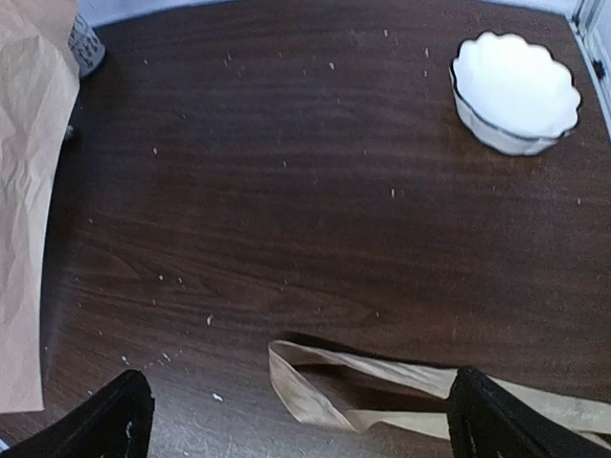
> L/R offset to the paper @ 299,403 from the tips in centimeters? Reply in plain English.
Should be 0.2 cm to the right.
> Q: in the gripper's own frame, how should the end effector translate to align with the small bowl @ 517,99 in centimeters? Reply in plain English.
Adjust 23.0 cm to the right and 6.4 cm up.
> From where this photo was taken, how far away is the paper @ 299,403 in centimeters? Reply in plain English.
That's 23.2 cm.
> Would a 20 cm advance of the TCP along its approach vector fall short of the small bowl @ 517,99? Reply YES or NO.
YES
